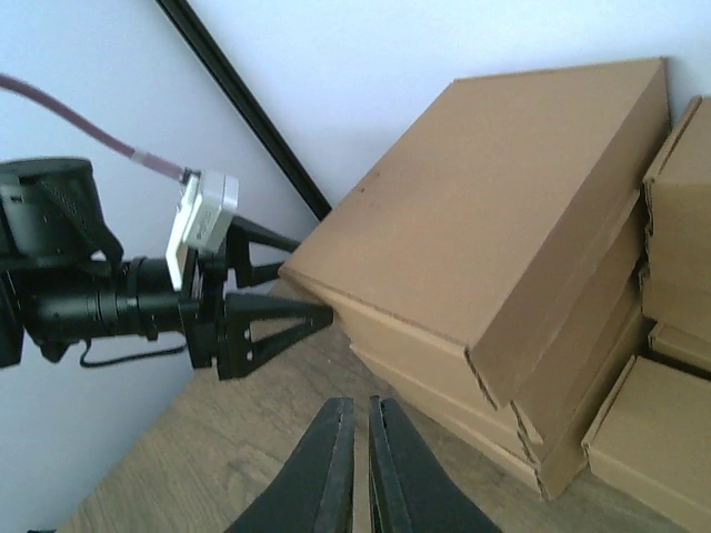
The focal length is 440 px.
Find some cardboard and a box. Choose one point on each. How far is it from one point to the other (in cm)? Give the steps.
Cardboard: at (470, 241), depth ≈ 26.1 cm
Box: at (648, 439), depth ≈ 32.0 cm
Offset in the image plane ≈ 20.8 cm
Depth offset = 32.0 - 26.1 = 5.9 cm
Straight-line distance = √(offset in the image plane² + depth offset²) = √(20.8² + 5.9²) = 21.6 cm
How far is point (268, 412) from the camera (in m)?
0.596
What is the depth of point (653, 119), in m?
0.293
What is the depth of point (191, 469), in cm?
59.5
